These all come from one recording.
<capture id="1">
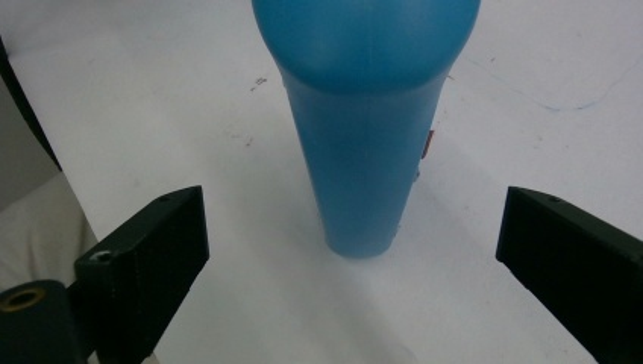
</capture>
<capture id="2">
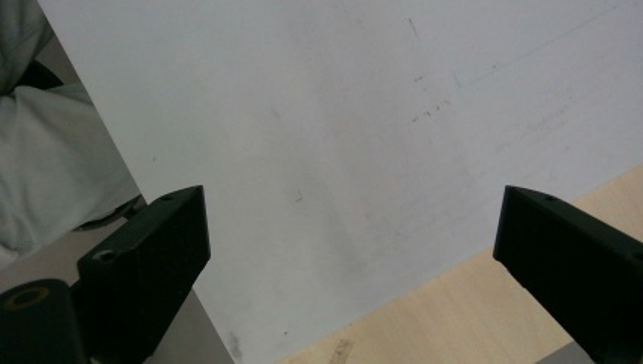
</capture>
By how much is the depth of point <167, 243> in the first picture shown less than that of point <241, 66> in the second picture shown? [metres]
0.165 m
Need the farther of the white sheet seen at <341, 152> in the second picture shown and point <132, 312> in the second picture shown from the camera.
the white sheet seen at <341, 152> in the second picture shown
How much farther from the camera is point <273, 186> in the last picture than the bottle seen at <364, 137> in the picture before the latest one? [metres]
0.162 m
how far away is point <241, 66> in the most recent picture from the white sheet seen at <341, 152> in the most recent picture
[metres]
0.098 m
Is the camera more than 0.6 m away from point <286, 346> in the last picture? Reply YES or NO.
NO
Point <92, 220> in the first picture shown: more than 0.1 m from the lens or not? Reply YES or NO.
YES
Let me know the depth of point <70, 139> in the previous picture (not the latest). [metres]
0.263 m
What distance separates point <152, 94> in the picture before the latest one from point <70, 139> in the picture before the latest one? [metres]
0.072 m
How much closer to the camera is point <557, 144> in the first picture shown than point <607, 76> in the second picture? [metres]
0.042 m
